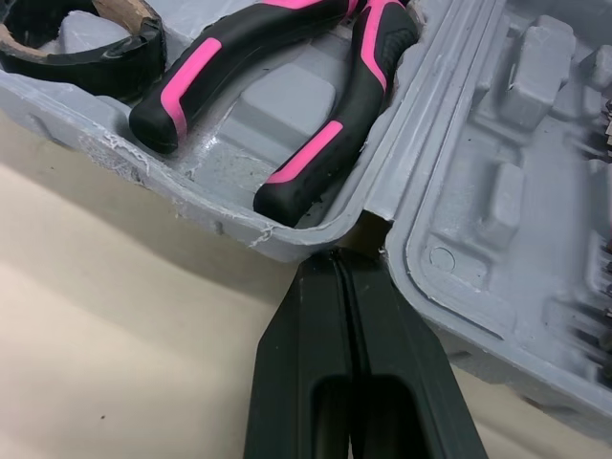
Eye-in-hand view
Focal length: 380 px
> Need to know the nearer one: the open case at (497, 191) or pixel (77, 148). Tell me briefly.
Pixel (77, 148), by the look of it.
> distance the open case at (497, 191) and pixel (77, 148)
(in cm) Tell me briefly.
11.6 cm
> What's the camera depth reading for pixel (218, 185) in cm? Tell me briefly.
Around 10.7 cm.
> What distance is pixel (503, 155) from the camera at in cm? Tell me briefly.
12.3 cm.
